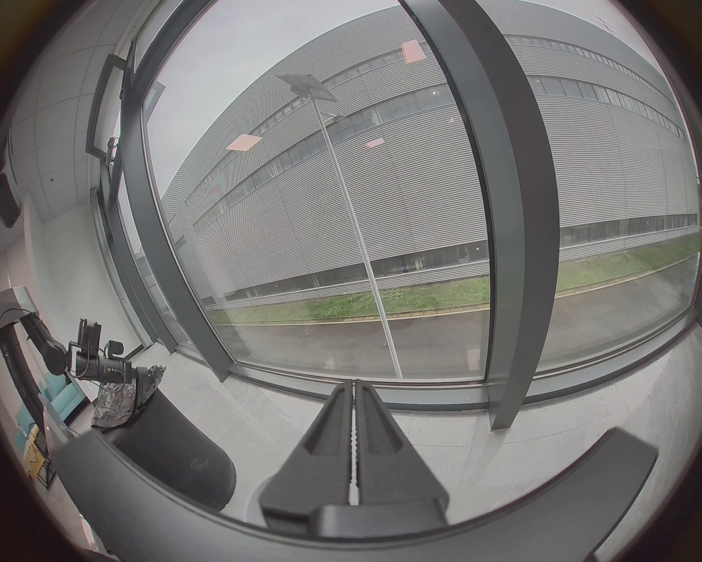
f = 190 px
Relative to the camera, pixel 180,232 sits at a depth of 77.6 cm.
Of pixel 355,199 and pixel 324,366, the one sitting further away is pixel 324,366.
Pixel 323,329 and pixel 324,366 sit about 21.7 cm from each other.
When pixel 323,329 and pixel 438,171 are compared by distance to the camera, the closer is pixel 438,171.
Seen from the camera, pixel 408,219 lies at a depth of 42.6 cm.
